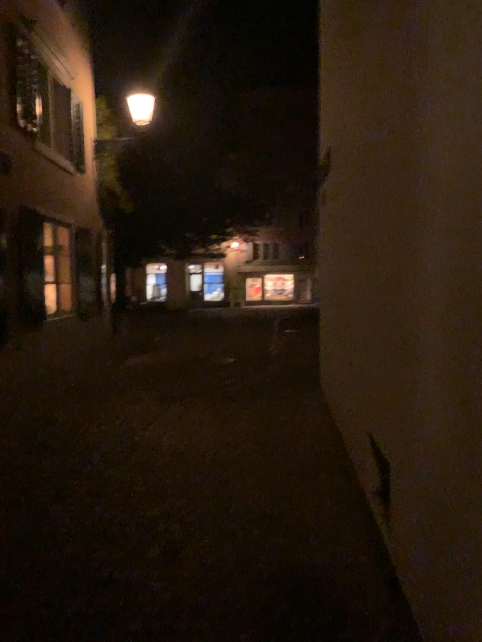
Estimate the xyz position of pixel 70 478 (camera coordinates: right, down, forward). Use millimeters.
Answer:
(-1270, 1237, 4035)

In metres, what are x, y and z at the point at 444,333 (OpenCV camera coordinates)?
(0.64, 0.06, 1.69)

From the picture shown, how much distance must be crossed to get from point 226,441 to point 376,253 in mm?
2751

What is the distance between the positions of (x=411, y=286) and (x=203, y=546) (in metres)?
1.94

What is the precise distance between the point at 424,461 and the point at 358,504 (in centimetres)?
162

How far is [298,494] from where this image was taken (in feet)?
11.9

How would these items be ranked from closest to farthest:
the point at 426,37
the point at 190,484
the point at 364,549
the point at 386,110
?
1. the point at 426,37
2. the point at 386,110
3. the point at 364,549
4. the point at 190,484

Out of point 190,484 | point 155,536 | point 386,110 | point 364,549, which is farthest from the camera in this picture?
point 190,484

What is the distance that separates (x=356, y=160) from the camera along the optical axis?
302 centimetres

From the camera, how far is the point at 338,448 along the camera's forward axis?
4191 millimetres

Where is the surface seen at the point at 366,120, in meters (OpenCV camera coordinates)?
(0.64, -0.98, 2.72)

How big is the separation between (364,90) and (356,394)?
1661mm

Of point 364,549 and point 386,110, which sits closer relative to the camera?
point 386,110

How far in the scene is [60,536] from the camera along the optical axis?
3.20 metres

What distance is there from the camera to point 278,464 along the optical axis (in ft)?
13.8

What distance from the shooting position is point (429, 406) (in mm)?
1804

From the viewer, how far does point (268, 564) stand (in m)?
2.81

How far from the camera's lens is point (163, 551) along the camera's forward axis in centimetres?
299

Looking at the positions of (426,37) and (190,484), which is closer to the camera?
(426,37)

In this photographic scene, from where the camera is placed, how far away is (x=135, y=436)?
4996 mm

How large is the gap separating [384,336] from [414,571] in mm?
995

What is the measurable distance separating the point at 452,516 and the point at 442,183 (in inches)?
39.7
